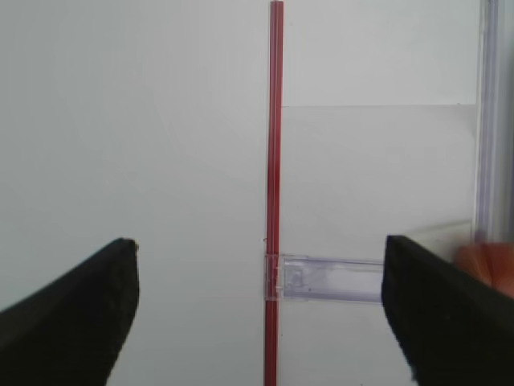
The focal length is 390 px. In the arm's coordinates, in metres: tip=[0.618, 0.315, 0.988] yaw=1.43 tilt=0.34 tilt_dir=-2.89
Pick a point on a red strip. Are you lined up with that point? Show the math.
Red strip: pixel (275, 199)
Where the gripper would land: (290, 192)
Offset right in the image: about -0.012 m
Offset up in the image: about -0.006 m
Image right, in the arm's axes = (cos(yaw), sin(yaw)) = (cos(1.43), sin(1.43)) = (0.140, 0.990)
Image up, in the arm's axes = (-sin(yaw), cos(yaw)) = (-0.990, 0.140)
Move = offset right * image right + offset up * image up = -0.012 * (0.140, 0.990) + (-0.006) * (-0.990, 0.140) = (0.004, -0.013) m
Goal = tip + move = (0.618, 0.315) + (0.004, -0.013) = (0.622, 0.302) m
Distance to move = sqrt(0.004^2 + (-0.013)^2) = 0.014 m
Lined up (within 0.02 m)? 0.014 < 0.02, so yes
